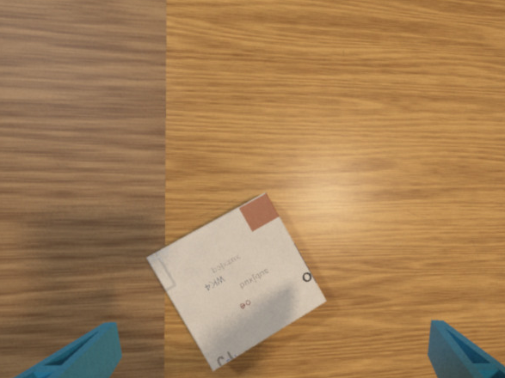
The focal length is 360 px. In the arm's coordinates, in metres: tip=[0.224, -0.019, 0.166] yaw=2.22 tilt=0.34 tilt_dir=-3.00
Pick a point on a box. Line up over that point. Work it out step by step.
Box: pixel (237, 280)
Where the gripper would land: (258, 278)
Offset right in the image ≈ -0.013 m
Offset up in the image ≈ -0.001 m
Image right, in the arm's axes = (cos(yaw), sin(yaw)) = (cos(2.22), sin(2.22)) = (-0.605, 0.797)
Image up, in the arm's axes = (-sin(yaw), cos(yaw)) = (-0.797, -0.605)
Move = offset right × image right + offset up × image up = -0.013 × (-0.605, 0.797) + (-0.001) × (-0.797, -0.605) = (0.009, -0.010) m
Goal = tip + move = (0.224, -0.019) + (0.009, -0.010) = (0.233, -0.029) m
Length of the move = √(0.009² + (-0.010)²) = 0.013 m
Lined up to begin with (within 0.02 m)? 0.013 < 0.02, so yes
